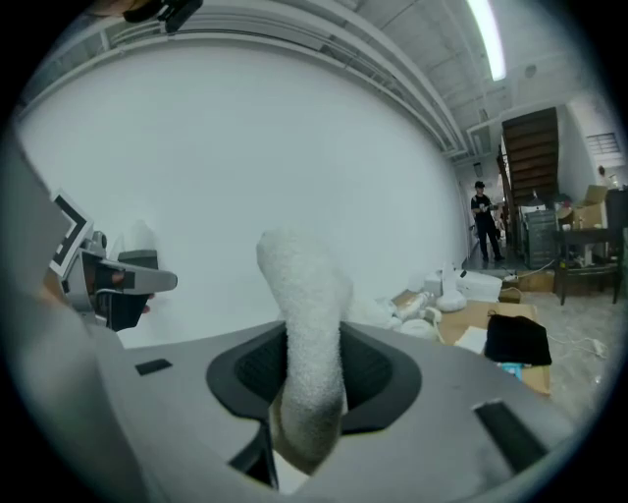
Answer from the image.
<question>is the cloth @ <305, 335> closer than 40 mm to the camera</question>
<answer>no</answer>
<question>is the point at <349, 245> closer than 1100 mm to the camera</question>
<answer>yes</answer>
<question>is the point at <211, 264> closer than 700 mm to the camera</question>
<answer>yes</answer>
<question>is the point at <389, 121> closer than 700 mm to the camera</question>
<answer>no</answer>
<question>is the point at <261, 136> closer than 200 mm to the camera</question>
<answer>no</answer>
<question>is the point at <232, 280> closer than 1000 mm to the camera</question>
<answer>yes</answer>
